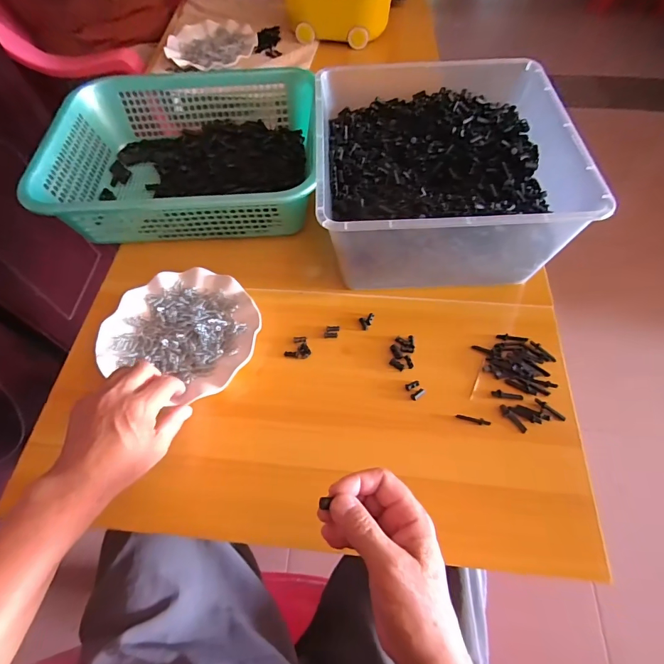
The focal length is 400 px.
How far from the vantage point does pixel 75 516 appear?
32.6cm

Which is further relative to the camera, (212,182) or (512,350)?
(212,182)

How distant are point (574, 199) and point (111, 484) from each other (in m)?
0.55

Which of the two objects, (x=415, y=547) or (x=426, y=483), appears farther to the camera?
(x=426, y=483)

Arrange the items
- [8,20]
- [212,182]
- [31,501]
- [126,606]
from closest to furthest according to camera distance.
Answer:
[31,501]
[126,606]
[212,182]
[8,20]

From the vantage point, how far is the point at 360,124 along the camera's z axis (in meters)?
0.55

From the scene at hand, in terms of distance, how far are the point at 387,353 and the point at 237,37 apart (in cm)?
79.1

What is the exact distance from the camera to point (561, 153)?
1.518ft

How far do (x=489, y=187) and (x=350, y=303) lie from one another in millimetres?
234

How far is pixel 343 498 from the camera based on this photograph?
30.0 centimetres

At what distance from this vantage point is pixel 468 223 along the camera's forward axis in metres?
0.39

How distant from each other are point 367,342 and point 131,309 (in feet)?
0.98

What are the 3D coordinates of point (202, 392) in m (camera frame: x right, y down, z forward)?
(-0.144, 0.067, 0.440)

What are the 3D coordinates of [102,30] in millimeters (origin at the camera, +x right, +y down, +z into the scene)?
(-530, -696, 916)

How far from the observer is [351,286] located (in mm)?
516

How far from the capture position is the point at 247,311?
0.49 metres

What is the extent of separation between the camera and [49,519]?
314 millimetres

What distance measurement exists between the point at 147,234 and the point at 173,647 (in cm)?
48.6

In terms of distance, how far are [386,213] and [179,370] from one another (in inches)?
11.84

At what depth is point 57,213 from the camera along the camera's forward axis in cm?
51.8

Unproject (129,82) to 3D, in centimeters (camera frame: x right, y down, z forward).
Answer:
(-32.3, -39.8, 63.4)

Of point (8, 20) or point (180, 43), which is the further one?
point (8, 20)

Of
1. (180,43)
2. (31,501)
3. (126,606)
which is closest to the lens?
(31,501)
